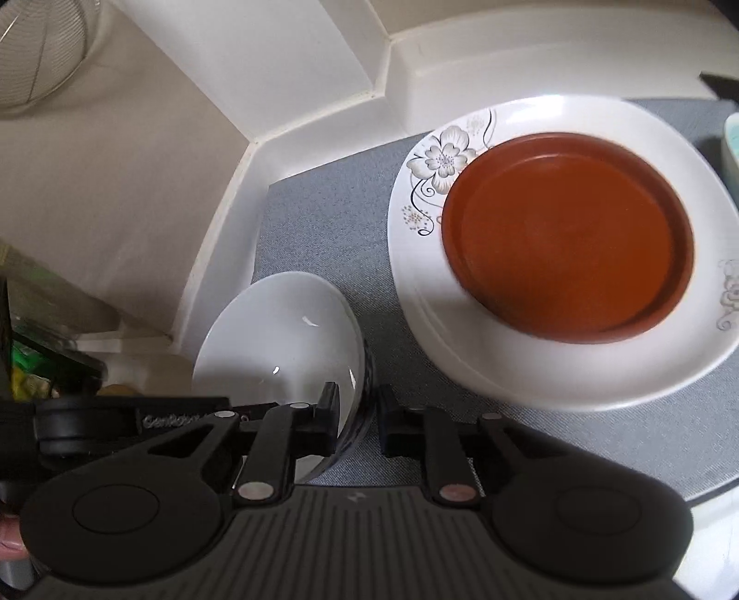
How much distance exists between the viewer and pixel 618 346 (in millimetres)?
128

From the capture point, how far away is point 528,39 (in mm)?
272

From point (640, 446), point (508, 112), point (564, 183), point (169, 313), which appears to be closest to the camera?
point (640, 446)

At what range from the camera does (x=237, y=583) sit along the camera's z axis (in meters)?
0.034

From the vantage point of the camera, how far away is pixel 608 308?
0.480 feet

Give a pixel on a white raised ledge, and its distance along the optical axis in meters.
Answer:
[222, 259], 0.281 meters

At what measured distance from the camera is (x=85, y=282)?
183mm

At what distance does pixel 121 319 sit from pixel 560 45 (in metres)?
0.524

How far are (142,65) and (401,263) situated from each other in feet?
0.928

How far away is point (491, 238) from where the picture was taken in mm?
194

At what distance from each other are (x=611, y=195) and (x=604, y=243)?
0.122 ft

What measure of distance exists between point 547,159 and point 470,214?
0.073 m

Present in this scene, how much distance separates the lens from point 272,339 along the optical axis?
0.189 m

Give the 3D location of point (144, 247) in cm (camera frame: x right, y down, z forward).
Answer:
(-16.4, -4.7, 22.5)

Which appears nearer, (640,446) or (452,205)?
(640,446)

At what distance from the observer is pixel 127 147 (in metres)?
0.204

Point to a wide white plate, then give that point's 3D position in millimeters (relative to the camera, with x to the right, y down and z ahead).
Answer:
[545, 369], at (85, 28, 140)

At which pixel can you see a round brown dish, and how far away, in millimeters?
(568, 236), 173 millimeters

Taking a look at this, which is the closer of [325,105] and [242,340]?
[242,340]

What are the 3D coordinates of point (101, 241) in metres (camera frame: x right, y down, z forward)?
(-0.183, -0.048, 0.193)
